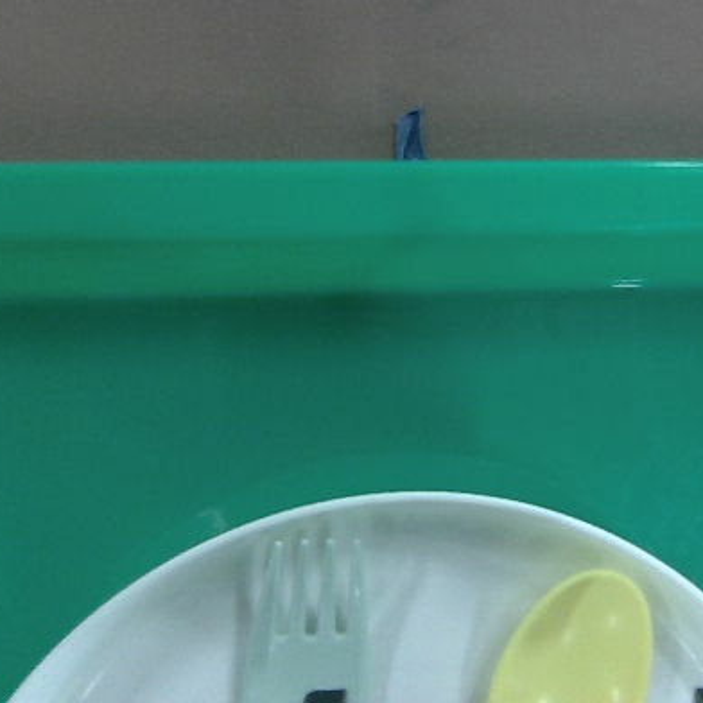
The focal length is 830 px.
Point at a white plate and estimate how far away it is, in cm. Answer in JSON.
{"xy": [458, 564], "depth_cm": 18.0}
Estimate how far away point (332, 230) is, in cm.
15.4
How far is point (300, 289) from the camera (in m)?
0.181
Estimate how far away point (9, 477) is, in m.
0.175
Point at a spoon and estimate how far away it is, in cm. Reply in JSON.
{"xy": [581, 644], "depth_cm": 17.4}
